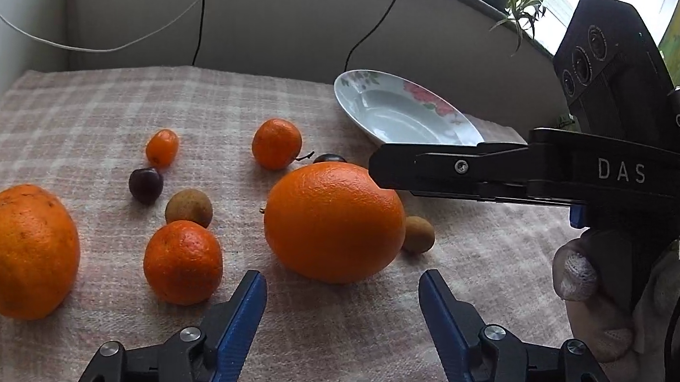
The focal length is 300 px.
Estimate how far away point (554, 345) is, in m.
0.18
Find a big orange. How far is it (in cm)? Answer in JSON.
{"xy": [332, 227], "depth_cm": 12.9}
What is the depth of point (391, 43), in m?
0.46
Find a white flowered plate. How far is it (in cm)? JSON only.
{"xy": [391, 108], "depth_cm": 33.5}
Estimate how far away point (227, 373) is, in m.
0.07
